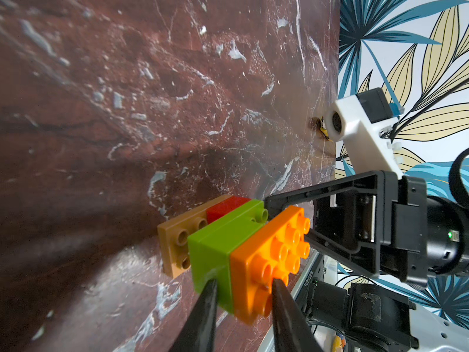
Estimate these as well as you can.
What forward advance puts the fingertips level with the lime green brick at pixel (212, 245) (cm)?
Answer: 0.7 cm
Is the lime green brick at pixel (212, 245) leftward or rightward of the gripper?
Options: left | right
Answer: left
